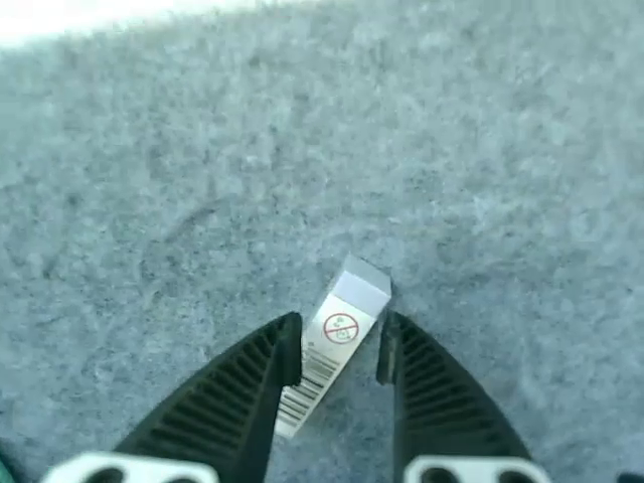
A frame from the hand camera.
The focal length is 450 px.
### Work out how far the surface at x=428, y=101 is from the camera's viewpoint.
4.9 inches.

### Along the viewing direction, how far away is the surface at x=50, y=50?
5.1 inches.

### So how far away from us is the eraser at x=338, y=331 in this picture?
5.0 inches.

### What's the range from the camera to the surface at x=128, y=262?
5.7 inches.

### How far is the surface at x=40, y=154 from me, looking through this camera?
5.4 inches.

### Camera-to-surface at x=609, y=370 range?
5.6 inches.

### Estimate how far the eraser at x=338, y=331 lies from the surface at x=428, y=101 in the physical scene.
2.7 inches.

